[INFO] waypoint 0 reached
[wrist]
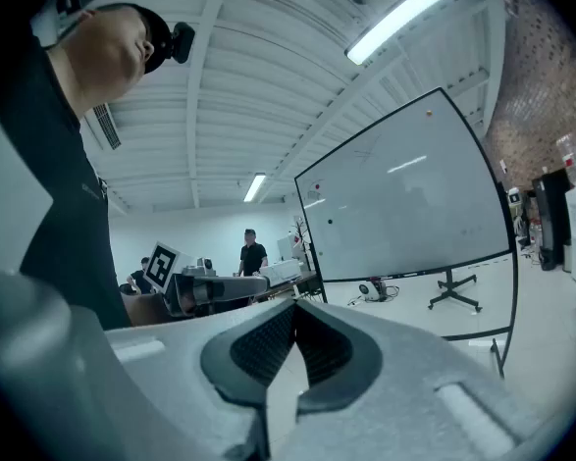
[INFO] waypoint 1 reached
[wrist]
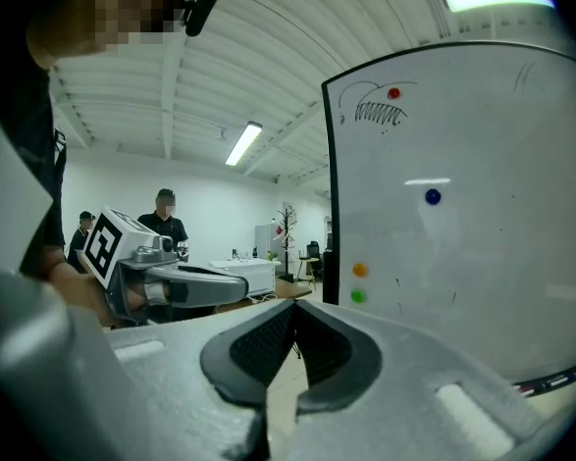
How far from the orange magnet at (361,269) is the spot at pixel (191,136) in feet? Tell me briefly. Close to 10.3 feet.
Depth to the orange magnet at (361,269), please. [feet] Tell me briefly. Roughly 1.0 feet.
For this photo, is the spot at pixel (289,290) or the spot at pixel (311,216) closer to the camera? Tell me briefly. The nearer one is the spot at pixel (289,290).
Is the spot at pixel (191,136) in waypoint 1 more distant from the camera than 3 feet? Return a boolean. True
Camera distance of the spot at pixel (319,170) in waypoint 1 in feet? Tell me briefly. Its depth is about 11.3 feet.
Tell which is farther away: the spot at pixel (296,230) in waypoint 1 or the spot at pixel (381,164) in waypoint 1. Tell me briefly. Probably the spot at pixel (296,230) in waypoint 1.
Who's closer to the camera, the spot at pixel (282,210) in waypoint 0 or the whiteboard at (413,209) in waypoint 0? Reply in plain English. The whiteboard at (413,209) in waypoint 0, by the look of it.
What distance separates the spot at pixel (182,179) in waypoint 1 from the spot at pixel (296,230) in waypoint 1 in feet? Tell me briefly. About 9.8 feet, straight-line.
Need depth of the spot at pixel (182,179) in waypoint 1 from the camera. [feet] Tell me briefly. Depth: 8.5 feet.
